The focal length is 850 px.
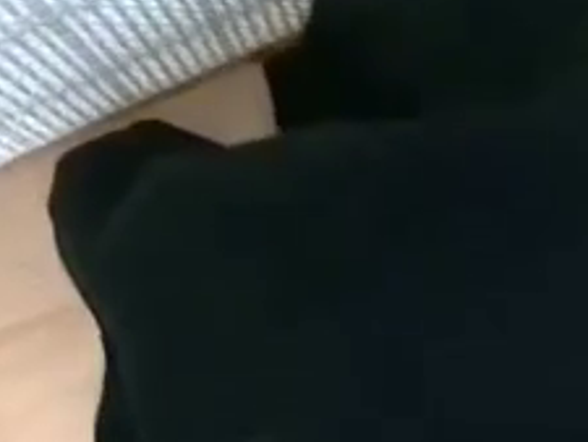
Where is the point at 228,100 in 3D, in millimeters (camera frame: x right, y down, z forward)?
(-15, -30, 225)

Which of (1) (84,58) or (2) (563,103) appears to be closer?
(2) (563,103)

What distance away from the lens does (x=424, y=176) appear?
0.154 meters

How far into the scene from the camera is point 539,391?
0.480 ft

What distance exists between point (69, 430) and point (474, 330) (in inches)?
4.53

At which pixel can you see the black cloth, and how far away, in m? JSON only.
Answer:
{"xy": [518, 281], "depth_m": 0.148}

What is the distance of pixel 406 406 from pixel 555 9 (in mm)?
76

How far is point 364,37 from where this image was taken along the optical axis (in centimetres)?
17.1

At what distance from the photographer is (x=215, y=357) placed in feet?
0.526

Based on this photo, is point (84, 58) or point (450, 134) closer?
point (450, 134)

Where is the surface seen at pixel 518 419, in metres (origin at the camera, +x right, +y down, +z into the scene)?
(0.040, 0.036, 0.147)

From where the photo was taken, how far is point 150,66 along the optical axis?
20.3cm

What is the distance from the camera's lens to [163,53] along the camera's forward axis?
0.200 m

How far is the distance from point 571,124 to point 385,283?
44mm

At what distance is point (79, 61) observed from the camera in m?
0.188

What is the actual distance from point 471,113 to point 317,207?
3.3cm

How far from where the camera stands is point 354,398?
15.3cm
